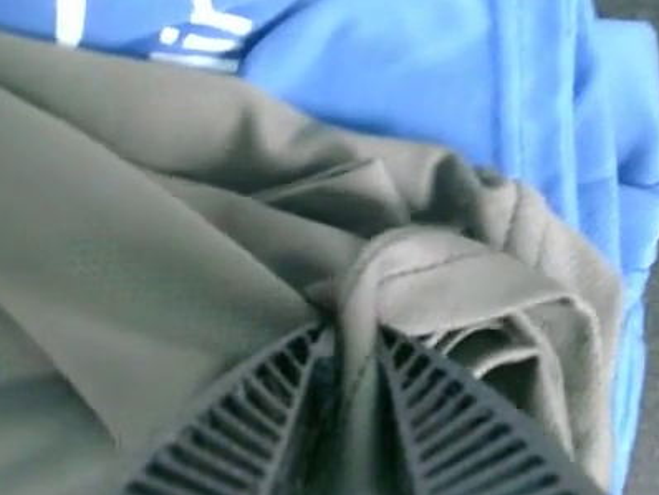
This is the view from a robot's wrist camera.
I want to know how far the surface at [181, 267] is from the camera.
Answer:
0.132 m
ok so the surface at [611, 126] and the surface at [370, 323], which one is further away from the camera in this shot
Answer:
the surface at [611, 126]
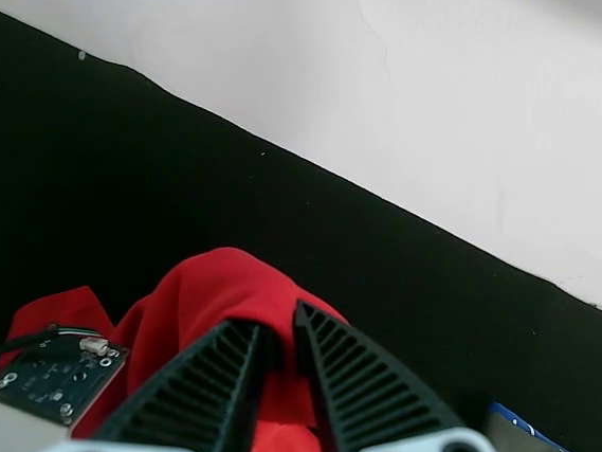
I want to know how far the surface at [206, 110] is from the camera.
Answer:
0.422 m
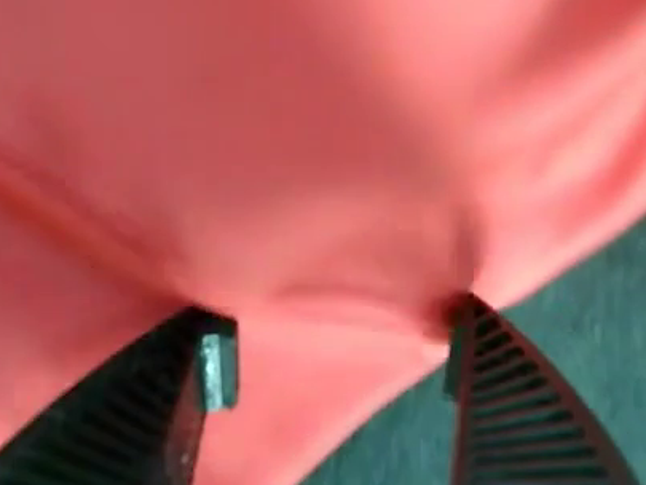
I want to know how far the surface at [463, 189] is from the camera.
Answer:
0.129 m
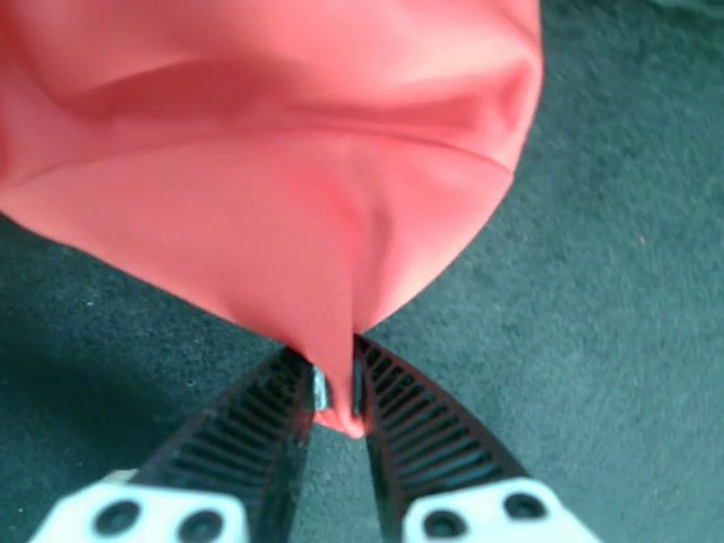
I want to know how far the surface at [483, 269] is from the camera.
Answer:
0.174 m
